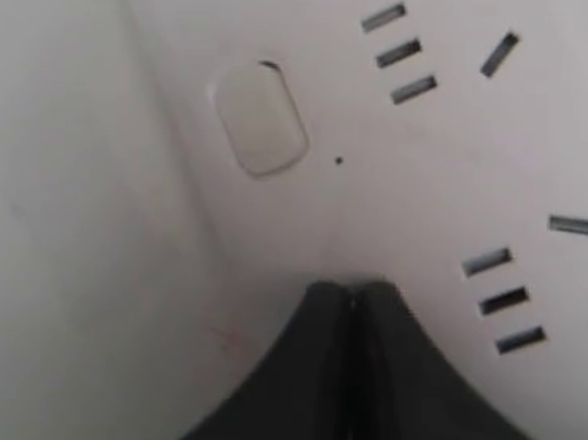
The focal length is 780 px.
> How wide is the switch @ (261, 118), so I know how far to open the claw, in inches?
0.5 inches
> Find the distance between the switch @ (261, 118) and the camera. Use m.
0.137 meters
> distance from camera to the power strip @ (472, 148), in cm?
13.0 centimeters
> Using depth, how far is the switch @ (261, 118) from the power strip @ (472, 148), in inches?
1.5 inches
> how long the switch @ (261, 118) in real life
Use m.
0.020 meters
